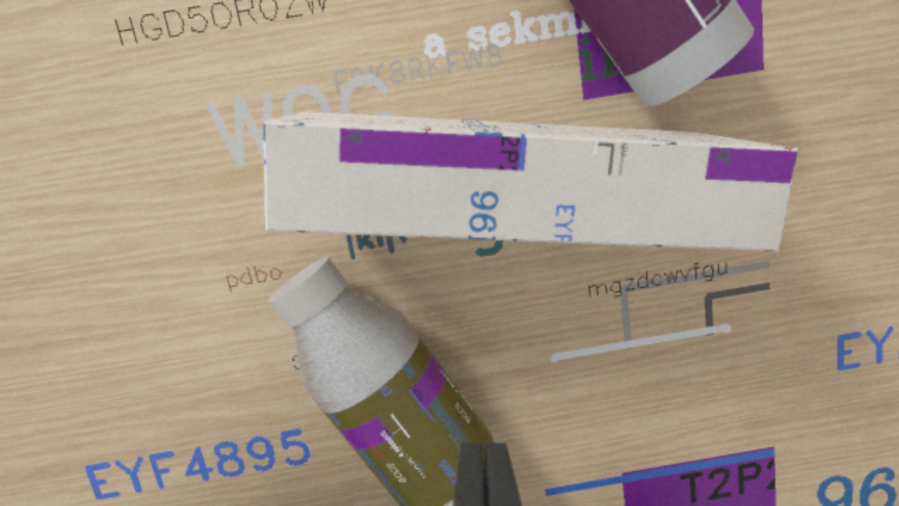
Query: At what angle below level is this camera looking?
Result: 75 deg
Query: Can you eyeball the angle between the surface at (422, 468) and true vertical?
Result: 89 deg
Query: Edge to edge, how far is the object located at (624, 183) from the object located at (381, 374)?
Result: 2.3 cm
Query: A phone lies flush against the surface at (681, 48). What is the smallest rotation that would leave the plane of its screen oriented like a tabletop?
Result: 21 deg
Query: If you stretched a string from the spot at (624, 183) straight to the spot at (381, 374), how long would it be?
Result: 11.6 cm
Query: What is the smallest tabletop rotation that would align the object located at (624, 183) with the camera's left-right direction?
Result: 3 deg
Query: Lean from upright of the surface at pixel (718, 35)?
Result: 80 deg
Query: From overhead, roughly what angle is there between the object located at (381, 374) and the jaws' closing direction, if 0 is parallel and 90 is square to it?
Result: 55 deg
